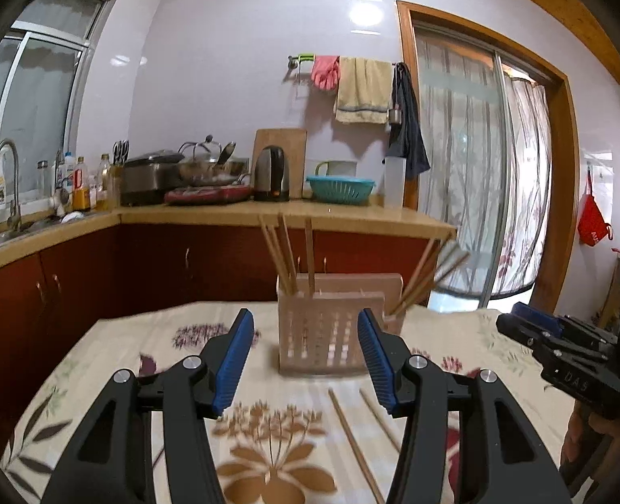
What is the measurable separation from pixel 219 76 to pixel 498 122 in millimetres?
1765

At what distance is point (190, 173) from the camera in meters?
0.84

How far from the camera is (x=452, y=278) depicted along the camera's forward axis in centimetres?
143.8

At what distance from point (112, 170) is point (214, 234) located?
2.328 feet

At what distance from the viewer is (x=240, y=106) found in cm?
111.5

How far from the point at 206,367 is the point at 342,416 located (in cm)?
27.4

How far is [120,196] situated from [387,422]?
121.4 centimetres

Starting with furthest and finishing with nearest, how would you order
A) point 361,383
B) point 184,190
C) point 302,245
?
point 184,190
point 302,245
point 361,383

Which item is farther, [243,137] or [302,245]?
[243,137]

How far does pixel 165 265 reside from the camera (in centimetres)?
76.0

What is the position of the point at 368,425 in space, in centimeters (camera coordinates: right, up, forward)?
(7.5, -22.1, 25.4)

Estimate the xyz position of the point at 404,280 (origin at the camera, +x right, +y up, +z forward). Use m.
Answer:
(0.279, -0.084, 0.697)

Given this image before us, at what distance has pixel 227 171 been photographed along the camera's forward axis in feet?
2.96

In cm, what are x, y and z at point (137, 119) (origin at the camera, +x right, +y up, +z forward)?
(-112.3, 87.1, 116.1)

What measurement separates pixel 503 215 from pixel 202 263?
1663 mm

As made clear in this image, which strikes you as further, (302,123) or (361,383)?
(302,123)

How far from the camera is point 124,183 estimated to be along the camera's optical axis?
839 mm

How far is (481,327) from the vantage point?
18.19 inches

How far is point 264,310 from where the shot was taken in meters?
0.55

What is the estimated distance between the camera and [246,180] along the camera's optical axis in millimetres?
1007

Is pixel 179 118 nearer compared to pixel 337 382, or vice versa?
pixel 337 382

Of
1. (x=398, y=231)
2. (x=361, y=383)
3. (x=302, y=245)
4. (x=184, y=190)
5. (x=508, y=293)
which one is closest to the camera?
(x=361, y=383)

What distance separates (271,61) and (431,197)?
3.935 ft
